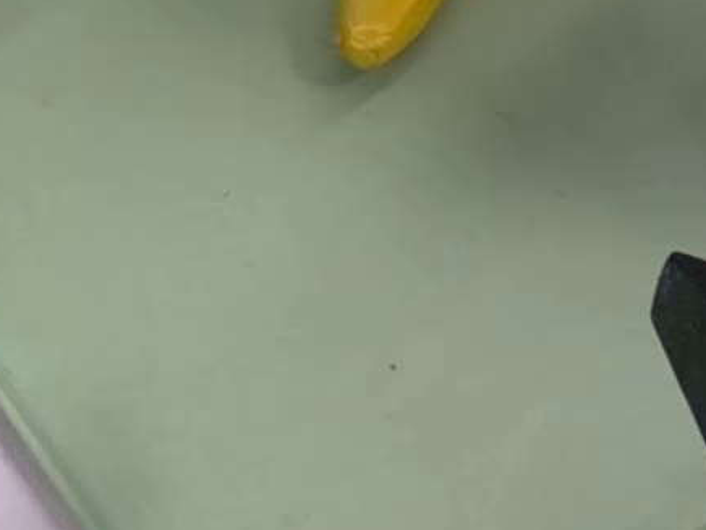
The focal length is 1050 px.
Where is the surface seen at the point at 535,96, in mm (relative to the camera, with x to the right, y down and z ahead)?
(50, -47, 310)

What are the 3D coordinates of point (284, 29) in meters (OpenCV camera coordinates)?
(-0.021, -0.068, 0.307)

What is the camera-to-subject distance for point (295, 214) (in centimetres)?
29.0

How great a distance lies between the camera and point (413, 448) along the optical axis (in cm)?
27.3

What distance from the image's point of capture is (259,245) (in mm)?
286

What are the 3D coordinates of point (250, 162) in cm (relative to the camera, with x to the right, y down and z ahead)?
(-3.0, -2.8, 29.3)

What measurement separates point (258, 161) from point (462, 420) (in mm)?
90

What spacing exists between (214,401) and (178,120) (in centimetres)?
8.1

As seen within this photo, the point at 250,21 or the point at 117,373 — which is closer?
the point at 117,373

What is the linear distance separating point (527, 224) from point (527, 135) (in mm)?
27

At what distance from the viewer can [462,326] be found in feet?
0.936

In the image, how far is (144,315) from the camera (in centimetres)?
27.5

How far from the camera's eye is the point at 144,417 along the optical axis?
0.875 ft

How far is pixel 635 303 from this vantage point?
0.963ft

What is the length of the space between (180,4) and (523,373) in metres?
0.143

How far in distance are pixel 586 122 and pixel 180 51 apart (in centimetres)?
11.7

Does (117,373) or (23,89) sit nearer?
(117,373)

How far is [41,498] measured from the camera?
0.849 feet

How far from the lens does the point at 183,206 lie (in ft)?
0.940

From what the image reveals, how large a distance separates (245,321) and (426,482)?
63 millimetres
